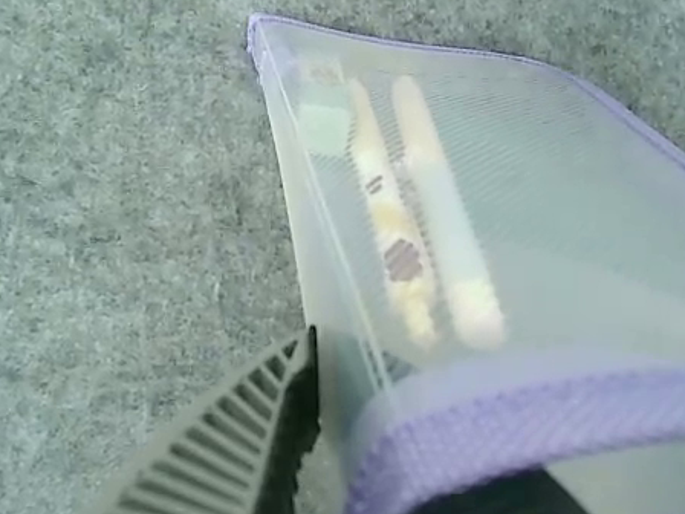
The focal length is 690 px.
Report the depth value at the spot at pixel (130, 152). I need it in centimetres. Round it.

26 centimetres

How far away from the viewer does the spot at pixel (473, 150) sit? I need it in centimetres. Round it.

22 centimetres

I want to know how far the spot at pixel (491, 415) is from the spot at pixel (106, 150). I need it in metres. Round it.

0.20 metres

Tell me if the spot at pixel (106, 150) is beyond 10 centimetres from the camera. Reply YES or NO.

YES

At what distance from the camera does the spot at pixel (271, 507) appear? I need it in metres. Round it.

0.10 metres

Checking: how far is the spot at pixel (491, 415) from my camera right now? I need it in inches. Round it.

4 inches

